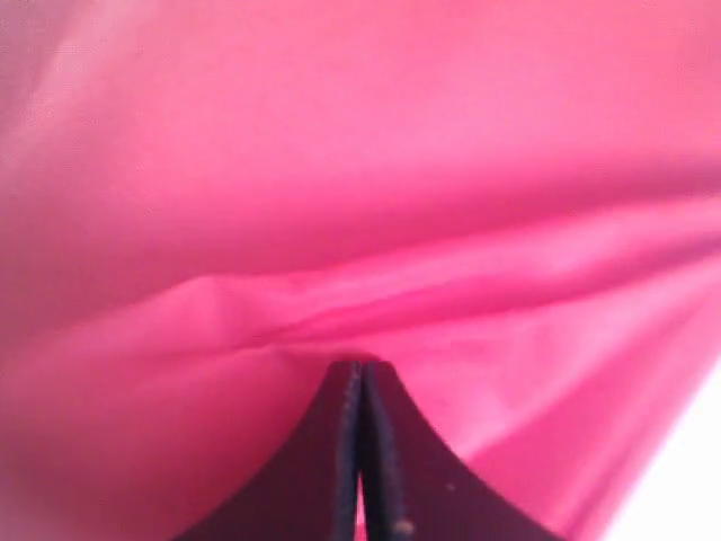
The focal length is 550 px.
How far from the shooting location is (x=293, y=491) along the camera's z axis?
0.232ft

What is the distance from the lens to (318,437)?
0.09 meters

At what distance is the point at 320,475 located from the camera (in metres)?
0.07

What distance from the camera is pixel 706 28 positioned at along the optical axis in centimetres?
14.7

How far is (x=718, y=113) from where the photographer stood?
0.14 metres

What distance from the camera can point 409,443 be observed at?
0.08 meters

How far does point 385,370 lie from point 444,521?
0.05 m

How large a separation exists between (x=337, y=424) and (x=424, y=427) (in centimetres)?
1.4

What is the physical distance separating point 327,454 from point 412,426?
16 mm

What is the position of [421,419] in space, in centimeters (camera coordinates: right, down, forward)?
(1.0, 2.8, 9.1)

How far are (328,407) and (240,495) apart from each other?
27 mm

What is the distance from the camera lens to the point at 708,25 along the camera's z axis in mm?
147

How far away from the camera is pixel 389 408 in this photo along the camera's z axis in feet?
0.31

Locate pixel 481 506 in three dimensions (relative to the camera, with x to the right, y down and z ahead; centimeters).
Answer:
(1.5, 3.1, 6.8)

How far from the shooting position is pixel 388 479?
75 millimetres

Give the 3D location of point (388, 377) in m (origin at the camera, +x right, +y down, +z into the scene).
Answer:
(0.006, 0.025, 0.107)
